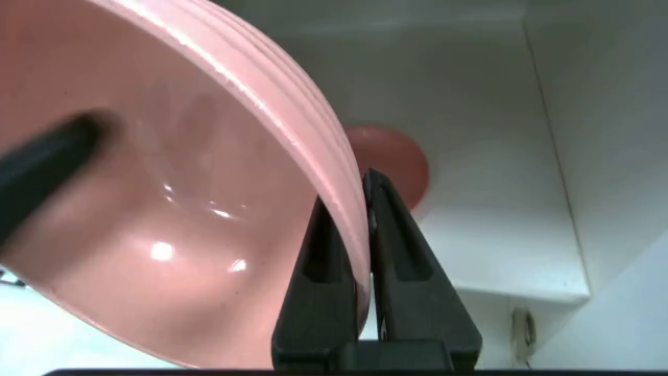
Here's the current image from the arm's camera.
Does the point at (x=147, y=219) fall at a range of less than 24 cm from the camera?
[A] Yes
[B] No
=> A
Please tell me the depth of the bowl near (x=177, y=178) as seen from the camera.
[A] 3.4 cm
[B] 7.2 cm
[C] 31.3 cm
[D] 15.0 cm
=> D
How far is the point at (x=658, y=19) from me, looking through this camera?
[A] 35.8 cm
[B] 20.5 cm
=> B
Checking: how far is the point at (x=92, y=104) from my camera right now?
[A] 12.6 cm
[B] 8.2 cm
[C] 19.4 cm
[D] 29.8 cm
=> A
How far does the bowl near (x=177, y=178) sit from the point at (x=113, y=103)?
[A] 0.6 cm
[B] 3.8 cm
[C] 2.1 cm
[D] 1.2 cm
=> B
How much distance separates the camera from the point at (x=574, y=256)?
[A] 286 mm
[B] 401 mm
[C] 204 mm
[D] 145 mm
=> A
